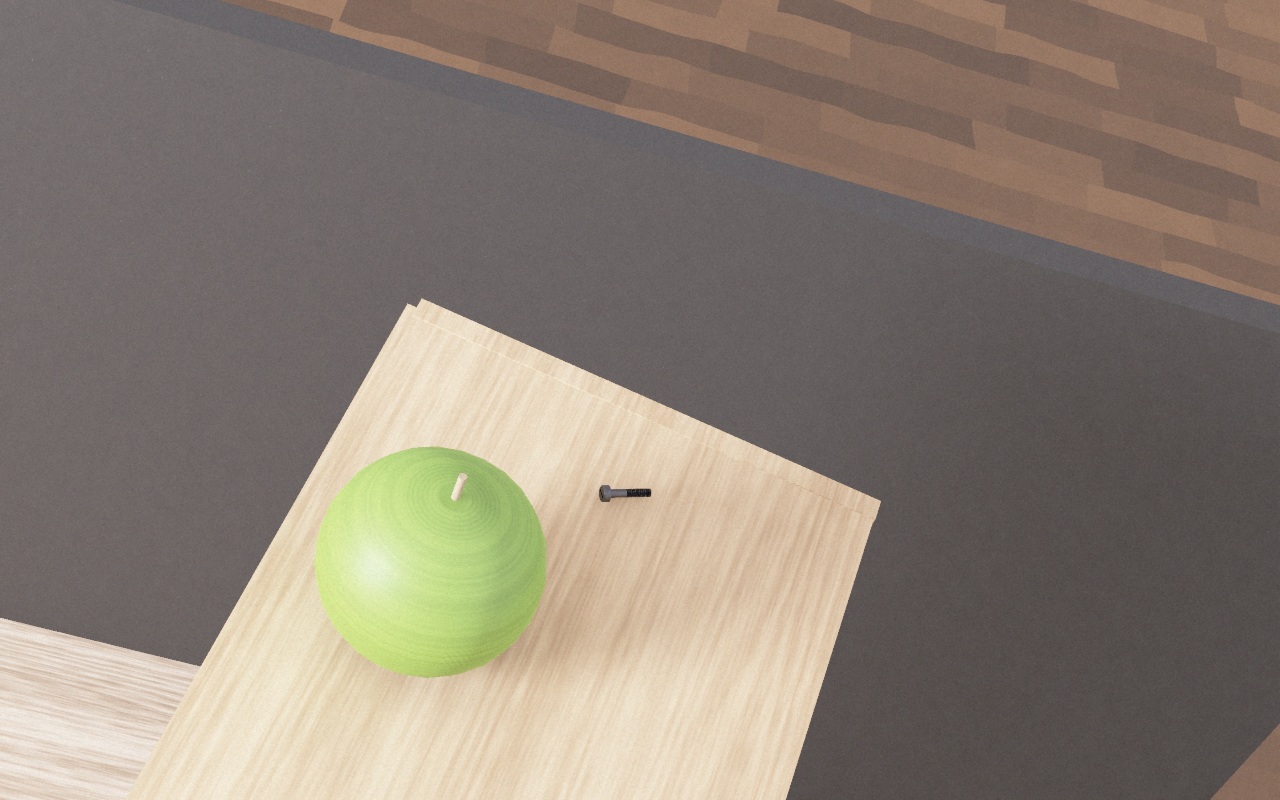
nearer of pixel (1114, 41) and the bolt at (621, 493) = the bolt at (621, 493)
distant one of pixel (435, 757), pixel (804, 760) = pixel (804, 760)
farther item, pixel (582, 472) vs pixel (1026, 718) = pixel (1026, 718)
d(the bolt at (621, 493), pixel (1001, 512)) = 0.479 m
